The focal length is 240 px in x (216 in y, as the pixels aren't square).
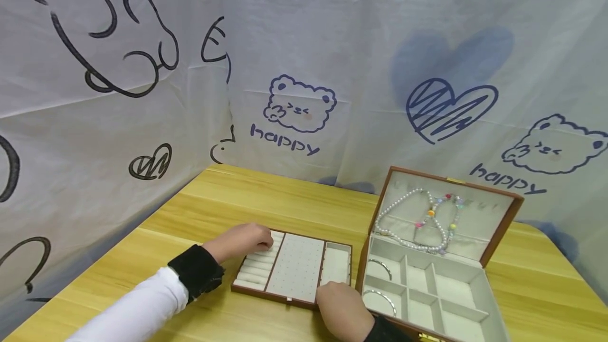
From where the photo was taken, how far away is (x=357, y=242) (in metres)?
0.545

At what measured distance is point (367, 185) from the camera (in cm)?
71.7

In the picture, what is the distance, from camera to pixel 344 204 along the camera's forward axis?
2.269 feet

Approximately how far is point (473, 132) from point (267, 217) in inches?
21.48

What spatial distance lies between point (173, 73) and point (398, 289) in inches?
26.19

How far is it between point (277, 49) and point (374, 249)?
0.540 meters

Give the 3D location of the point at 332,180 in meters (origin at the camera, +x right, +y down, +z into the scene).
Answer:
(0.083, 0.033, 0.746)

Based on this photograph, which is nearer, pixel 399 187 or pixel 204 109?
pixel 399 187

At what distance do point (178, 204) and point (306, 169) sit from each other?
1.196 feet

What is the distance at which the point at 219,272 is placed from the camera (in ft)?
1.196

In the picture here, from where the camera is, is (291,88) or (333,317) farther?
(291,88)

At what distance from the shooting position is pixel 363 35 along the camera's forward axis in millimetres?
475

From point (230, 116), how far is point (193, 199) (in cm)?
27.3

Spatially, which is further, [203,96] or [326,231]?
[203,96]

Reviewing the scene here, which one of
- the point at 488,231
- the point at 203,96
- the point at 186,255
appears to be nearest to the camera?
the point at 186,255

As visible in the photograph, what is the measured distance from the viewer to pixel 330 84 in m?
0.566

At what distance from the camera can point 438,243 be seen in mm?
497

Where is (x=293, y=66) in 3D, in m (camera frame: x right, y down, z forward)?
(-0.030, -0.271, 0.554)

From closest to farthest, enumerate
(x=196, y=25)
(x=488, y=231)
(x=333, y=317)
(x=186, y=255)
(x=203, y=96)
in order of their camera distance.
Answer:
(x=333, y=317) < (x=186, y=255) < (x=488, y=231) < (x=196, y=25) < (x=203, y=96)

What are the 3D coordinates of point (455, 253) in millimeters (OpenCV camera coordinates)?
(311, 190, 495)

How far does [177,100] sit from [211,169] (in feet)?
0.901

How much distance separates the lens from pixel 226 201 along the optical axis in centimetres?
63.7

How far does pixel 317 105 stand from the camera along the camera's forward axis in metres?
0.606
